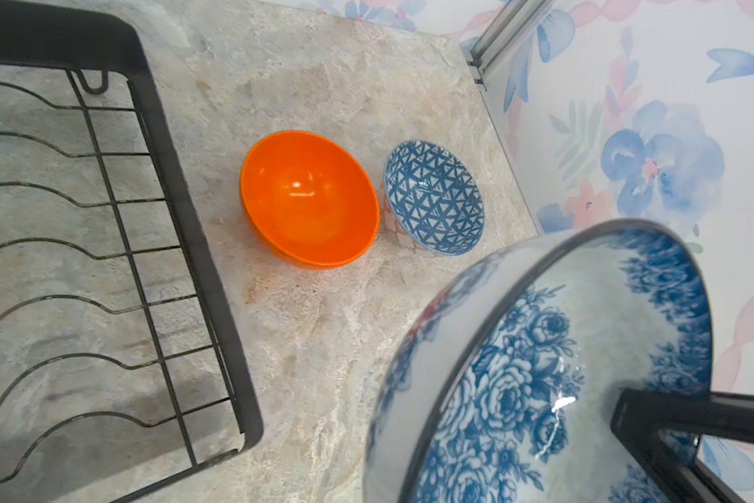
Which side should I shove the dish rack at x=18, y=318 from, right or left, so it slides out of the frame across the more distant side edge?
Answer:
Left.
If you stood in front of the camera facing into its lens, which hand would be on the side of the dish rack at x=18, y=318: left or right?
Answer:
Right.
If you stood in front of the camera facing into its lens, which hand would be on the side of the blue-and-white floral bowl at x=574, y=318: right or left?
Answer:
Left.
